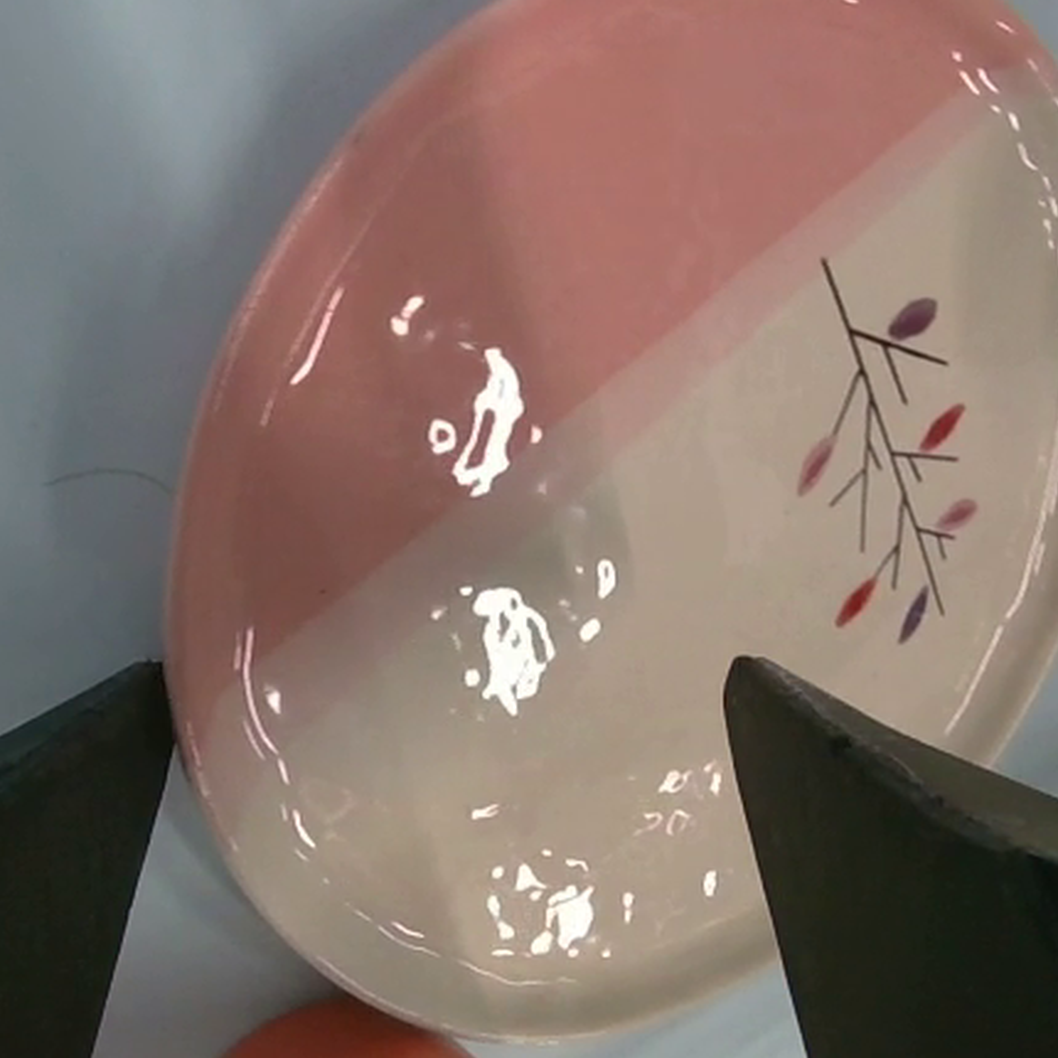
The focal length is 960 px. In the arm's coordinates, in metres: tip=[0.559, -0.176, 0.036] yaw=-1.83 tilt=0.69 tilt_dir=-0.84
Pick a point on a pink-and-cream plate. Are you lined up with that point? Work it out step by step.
Pink-and-cream plate: pixel (680, 340)
Spot straight below the gripper: (410, 650)
Error right in the picture ≈ 0.050 m
Error up in the picture ≈ 0.048 m
Picture right, in the arm's axes = (cos(yaw), sin(yaw)) = (cos(-1.83), sin(-1.83)) = (-0.256, -0.967)
Picture up, in the arm's axes = (-sin(yaw), cos(yaw)) = (0.967, -0.256)
Move = error right × picture right + error up × picture up = 0.050 × (-0.256, -0.967) + 0.048 × (0.967, -0.256) = (0.034, -0.061) m
Target = tip + move = (0.559, -0.176) + (0.034, -0.061) = (0.593, -0.237) m
Distance to move = √(0.034² + (-0.061)²) = 0.070 m
Lined up (within 0.02 m)? 0.070 ≥ 0.02, so no
